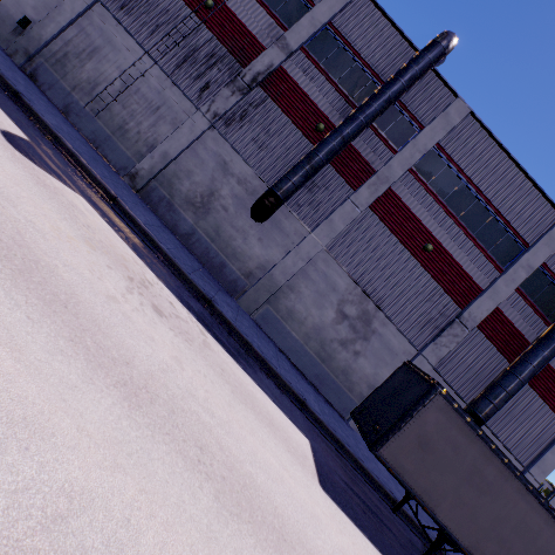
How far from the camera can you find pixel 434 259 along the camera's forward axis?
18769 millimetres

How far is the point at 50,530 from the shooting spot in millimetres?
3249

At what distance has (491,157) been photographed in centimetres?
1847

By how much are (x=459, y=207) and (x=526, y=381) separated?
8490 millimetres

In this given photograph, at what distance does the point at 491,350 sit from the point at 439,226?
675 centimetres

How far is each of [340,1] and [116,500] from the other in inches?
826

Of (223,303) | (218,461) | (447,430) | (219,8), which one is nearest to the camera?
(218,461)

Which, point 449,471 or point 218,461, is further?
point 449,471

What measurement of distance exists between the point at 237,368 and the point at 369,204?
10924mm

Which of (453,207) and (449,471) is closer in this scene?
(449,471)

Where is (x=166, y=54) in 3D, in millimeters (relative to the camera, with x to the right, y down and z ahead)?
(-5350, -10794, 17075)

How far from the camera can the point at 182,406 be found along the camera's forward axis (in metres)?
6.65

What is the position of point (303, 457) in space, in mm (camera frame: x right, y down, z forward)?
(677, 4615, 10248)

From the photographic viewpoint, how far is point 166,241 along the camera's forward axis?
1486 cm

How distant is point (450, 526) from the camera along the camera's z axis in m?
11.7

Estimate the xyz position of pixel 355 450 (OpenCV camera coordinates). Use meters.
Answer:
(3.02, 6.63, 15.33)

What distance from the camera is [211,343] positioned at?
35.3ft

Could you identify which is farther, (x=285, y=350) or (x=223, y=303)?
(x=285, y=350)

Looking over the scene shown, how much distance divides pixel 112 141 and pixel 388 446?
17.0 meters

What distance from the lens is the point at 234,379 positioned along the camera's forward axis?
10142 mm

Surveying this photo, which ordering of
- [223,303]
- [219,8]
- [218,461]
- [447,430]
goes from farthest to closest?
[219,8] > [223,303] > [447,430] > [218,461]

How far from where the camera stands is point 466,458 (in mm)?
11644

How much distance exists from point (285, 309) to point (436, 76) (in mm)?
13825
